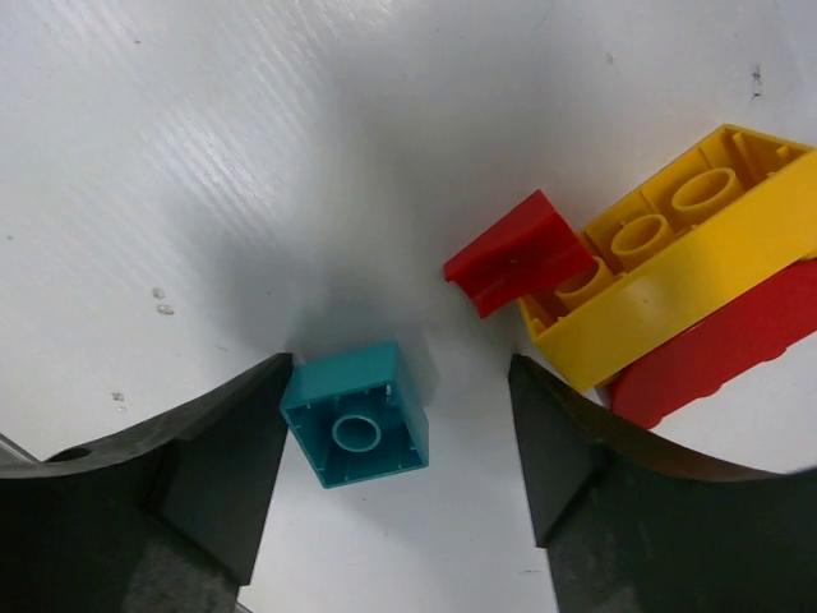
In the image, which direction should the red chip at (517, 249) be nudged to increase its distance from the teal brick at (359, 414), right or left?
right
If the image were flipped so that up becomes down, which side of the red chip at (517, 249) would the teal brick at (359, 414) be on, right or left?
left
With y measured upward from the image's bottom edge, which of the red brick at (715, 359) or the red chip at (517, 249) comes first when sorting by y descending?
the red chip
